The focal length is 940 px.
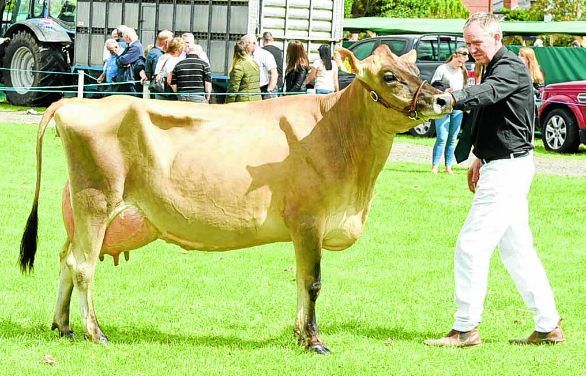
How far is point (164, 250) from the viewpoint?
9688mm

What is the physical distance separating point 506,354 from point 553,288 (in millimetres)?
2271

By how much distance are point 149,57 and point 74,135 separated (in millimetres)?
11374

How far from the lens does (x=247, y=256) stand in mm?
9508

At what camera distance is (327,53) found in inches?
709

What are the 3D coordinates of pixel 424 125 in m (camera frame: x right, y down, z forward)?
(3.08, -1.47, 22.02)

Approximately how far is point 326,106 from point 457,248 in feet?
4.43

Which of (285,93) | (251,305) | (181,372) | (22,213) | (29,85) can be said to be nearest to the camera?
(181,372)

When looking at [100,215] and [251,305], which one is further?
[251,305]

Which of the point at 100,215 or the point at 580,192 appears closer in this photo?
the point at 100,215

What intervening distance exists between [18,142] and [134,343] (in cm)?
1127

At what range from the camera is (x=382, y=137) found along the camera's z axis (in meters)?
6.33

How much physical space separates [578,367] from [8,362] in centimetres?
373

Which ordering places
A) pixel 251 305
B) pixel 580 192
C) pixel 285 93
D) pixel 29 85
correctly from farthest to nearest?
pixel 29 85, pixel 285 93, pixel 580 192, pixel 251 305

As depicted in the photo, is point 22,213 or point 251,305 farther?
point 22,213

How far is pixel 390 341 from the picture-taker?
6.71 meters

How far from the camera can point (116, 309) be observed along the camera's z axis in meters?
7.35

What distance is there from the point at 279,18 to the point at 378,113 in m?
16.1

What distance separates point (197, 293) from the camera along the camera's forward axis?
315 inches

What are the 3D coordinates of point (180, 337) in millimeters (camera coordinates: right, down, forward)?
(-805, 1069, 6695)

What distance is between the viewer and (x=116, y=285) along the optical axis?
26.7 ft

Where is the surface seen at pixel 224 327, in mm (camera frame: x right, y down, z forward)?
(-514, 1043, 6992)

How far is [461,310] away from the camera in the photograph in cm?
657
